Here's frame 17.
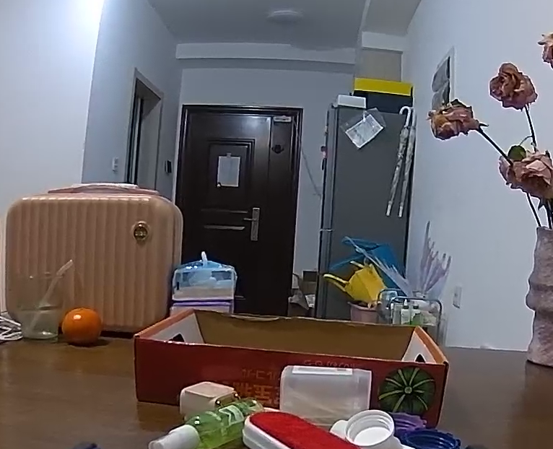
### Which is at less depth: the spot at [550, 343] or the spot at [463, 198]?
spot at [550, 343]

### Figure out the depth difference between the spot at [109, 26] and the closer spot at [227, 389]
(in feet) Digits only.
9.1

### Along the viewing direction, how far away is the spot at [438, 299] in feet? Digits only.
8.2

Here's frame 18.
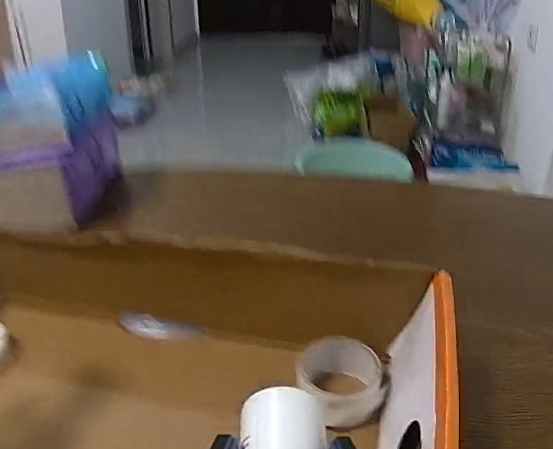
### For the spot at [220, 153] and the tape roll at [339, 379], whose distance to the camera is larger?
spot at [220, 153]

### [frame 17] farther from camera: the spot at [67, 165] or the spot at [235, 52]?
spot at [235, 52]

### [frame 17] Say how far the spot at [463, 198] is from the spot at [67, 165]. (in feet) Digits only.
7.3

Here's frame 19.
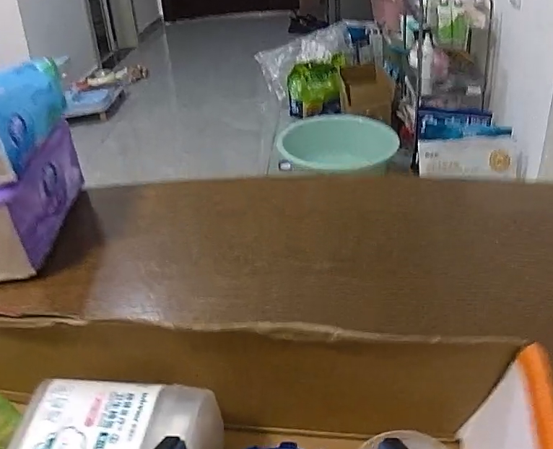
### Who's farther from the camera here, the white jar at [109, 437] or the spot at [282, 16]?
spot at [282, 16]

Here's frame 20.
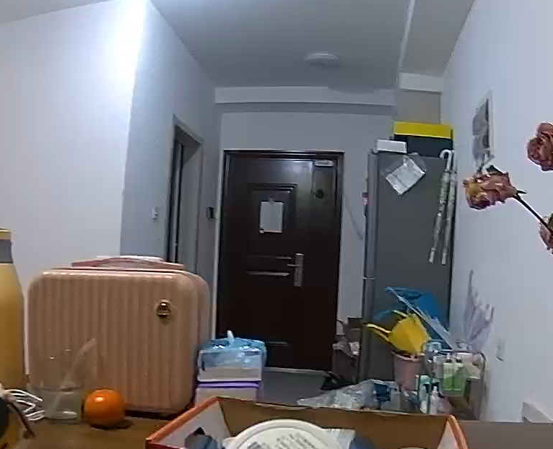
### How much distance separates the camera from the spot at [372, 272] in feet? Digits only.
11.1

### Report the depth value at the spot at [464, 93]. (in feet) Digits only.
10.2

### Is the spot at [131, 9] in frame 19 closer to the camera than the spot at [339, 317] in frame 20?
Yes.

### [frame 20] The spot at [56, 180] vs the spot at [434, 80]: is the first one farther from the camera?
No.

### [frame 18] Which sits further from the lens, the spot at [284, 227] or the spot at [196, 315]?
spot at [284, 227]

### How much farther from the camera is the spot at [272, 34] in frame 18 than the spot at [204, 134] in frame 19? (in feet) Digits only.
6.8

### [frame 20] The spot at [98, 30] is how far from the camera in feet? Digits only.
10.8

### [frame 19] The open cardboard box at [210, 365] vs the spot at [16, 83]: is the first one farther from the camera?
No.

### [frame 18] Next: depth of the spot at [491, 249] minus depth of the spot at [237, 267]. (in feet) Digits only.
0.4

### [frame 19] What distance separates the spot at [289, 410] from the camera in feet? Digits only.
0.8

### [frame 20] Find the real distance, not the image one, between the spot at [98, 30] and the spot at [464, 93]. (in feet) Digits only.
7.8

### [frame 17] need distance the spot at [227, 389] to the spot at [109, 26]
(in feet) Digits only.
10.9

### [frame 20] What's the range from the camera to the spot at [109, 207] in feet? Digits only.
10.3

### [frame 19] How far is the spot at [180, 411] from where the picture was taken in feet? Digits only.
0.7

